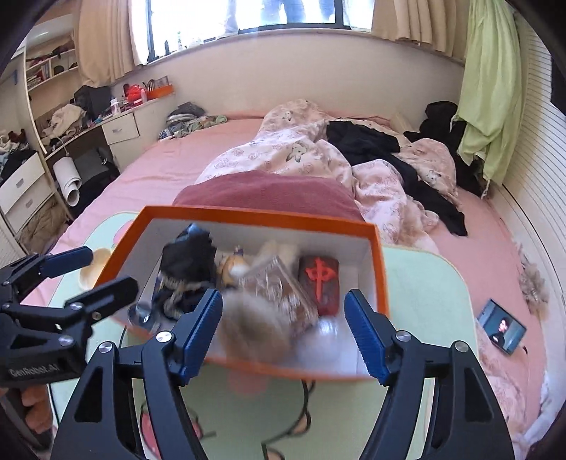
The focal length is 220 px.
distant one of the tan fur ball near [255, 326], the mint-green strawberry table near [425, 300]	mint-green strawberry table
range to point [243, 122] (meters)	1.138
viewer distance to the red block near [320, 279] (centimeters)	18.5
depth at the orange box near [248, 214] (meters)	0.194
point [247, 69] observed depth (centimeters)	97.3
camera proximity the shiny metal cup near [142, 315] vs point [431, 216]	shiny metal cup near [142, 315]
